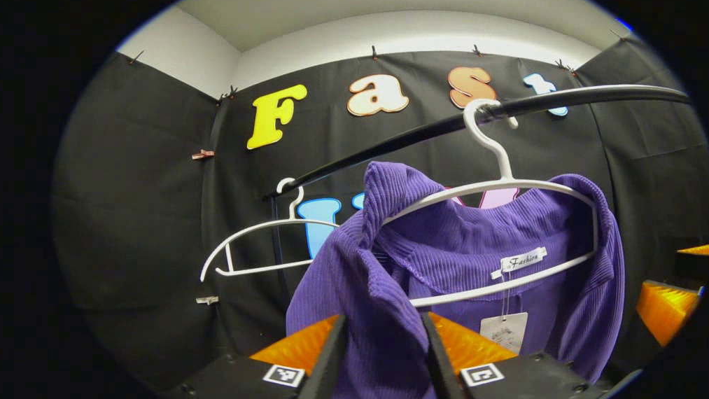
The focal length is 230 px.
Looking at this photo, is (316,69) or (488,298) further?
(316,69)

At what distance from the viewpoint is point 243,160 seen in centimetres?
87.3

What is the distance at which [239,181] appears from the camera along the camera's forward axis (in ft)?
2.82

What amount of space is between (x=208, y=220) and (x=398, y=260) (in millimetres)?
952

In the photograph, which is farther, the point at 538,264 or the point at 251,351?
the point at 251,351

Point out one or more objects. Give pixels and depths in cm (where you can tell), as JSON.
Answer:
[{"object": "white hanger", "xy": [502, 183]}, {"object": "rail", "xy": [425, 135], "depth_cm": 22.6}]

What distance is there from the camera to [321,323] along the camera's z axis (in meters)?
0.12

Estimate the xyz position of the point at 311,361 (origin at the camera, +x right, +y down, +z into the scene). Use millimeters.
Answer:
(-22, 79, 72)

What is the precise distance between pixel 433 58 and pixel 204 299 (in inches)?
60.22

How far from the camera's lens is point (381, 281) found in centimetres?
9.7

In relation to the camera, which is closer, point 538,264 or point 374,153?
point 538,264

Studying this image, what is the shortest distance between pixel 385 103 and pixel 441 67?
1.062 feet

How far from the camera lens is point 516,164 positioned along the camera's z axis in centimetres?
58.0

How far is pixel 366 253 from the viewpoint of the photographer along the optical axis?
0.395 ft

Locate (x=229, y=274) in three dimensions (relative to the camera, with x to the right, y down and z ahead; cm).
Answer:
(-21.8, 13.7, 31.8)

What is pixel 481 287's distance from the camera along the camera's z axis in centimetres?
16.1

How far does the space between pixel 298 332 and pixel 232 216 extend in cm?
88.2

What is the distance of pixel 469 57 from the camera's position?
716 mm
